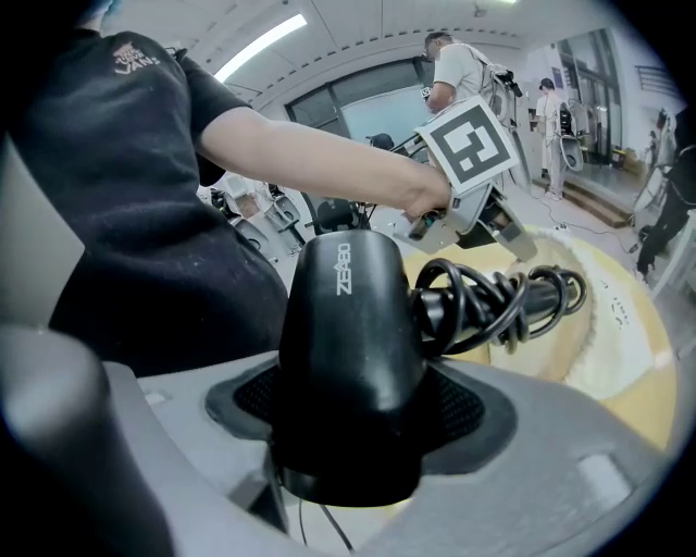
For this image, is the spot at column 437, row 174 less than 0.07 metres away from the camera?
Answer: No
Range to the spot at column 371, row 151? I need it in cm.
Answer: 15.1
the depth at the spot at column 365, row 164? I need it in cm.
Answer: 15.3
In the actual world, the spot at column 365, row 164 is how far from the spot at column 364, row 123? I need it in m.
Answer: 3.641
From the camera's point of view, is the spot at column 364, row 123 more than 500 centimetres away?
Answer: No
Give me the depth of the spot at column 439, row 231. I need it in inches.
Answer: 6.7
